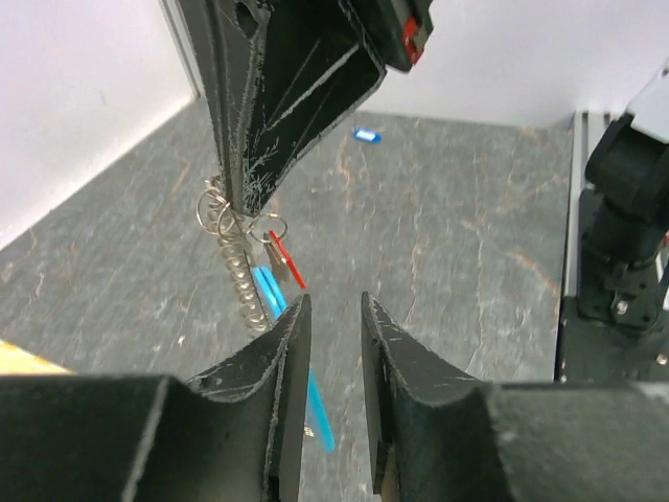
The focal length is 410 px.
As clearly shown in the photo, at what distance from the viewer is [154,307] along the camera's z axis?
45.9cm

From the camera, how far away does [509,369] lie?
0.363m

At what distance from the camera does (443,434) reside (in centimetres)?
4.7

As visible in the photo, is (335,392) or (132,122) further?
(132,122)

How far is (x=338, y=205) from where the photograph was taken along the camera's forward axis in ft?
1.797

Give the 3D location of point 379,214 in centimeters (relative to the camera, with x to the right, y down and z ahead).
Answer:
(5.0, -4.8, 52.7)

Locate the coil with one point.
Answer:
(241, 280)

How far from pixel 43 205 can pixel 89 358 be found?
13.39 inches

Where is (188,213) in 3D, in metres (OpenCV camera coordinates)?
(-0.213, -0.053, 0.573)

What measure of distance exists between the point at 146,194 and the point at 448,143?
1.526 ft

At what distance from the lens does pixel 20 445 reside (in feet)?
0.099

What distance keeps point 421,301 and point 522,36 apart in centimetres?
44.1

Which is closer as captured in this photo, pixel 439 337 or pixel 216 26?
pixel 216 26

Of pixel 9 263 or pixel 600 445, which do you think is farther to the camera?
pixel 9 263

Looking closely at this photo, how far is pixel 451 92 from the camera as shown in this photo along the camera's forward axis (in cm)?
68.5

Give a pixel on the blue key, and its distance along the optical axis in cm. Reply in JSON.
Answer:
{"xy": [365, 135], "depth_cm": 65.8}

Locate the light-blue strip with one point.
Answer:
(270,294)

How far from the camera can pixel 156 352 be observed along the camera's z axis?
41.7 cm

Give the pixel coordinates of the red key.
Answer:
(291,266)

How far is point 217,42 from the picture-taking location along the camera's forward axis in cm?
12.6

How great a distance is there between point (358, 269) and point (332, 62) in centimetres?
33.6
